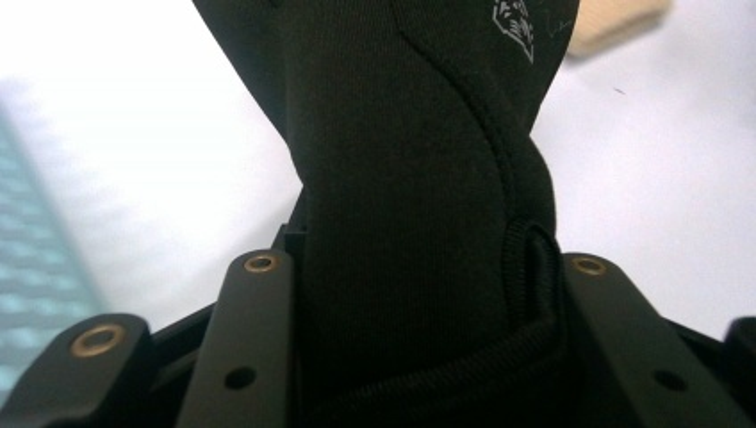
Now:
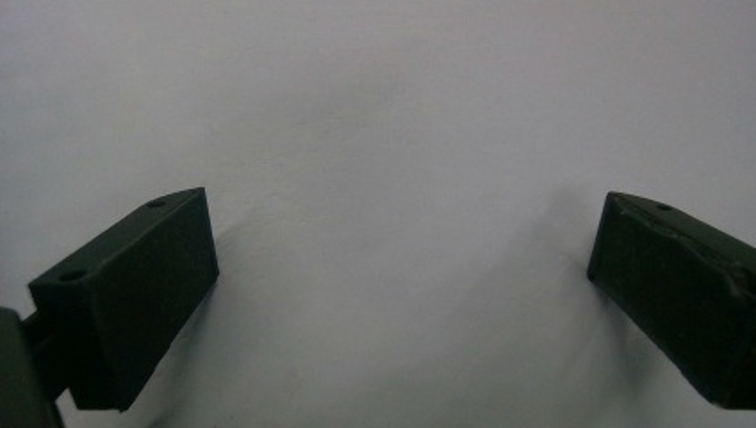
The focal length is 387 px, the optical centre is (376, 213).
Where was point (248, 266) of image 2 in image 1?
out of view
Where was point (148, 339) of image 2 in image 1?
on the gripper
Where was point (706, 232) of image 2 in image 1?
on the gripper
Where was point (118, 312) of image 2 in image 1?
on the gripper
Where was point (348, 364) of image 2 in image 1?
out of view
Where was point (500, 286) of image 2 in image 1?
out of view
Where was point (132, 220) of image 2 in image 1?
on the gripper
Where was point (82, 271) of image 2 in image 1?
on the gripper
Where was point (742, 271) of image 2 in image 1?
on the gripper
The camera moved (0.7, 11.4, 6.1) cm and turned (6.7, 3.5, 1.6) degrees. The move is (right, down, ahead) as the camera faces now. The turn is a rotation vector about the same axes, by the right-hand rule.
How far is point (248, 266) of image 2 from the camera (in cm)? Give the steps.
Same point in image 1: out of view, so can't triangulate
Estimated depth ≈ 9.6 cm
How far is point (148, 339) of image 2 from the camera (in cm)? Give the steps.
Same point in image 1: it moves with the camera, so can't triangulate
Estimated depth ≈ 6.5 cm
